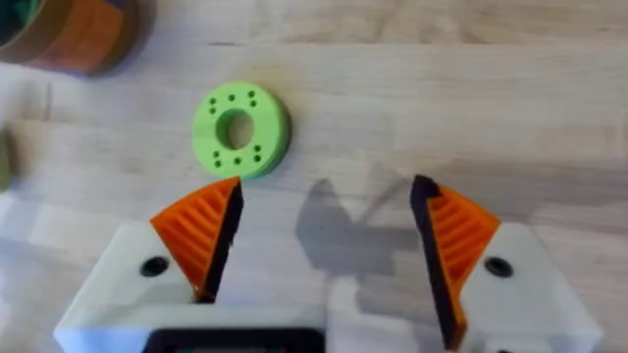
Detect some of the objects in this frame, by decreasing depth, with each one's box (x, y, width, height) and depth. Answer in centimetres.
yellow-green object: [0, 130, 11, 62]; 39.2 cm
orange jar: [0, 0, 138, 75]; 31.1 cm
green plastic ring: [192, 82, 97, 96]; 30.5 cm

